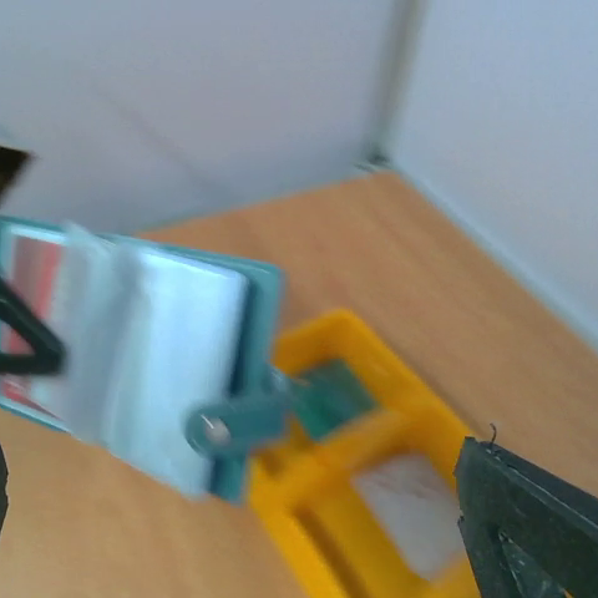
- Quick one: is the yellow bin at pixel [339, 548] leftward of the tool tip? (Y/N)
- N
- If we only count the gripper's forward direction, how far is the yellow bin from the fingertips?
- 20.6 centimetres
